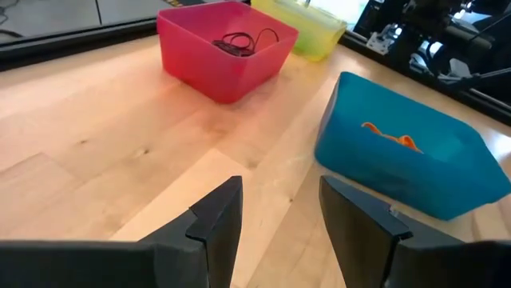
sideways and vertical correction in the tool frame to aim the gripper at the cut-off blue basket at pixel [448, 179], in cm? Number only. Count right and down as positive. 17.1, 5.7
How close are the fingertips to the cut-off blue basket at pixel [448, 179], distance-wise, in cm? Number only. 21.8
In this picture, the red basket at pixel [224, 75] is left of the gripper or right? left
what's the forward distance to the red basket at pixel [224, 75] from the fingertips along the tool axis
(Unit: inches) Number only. 7.9
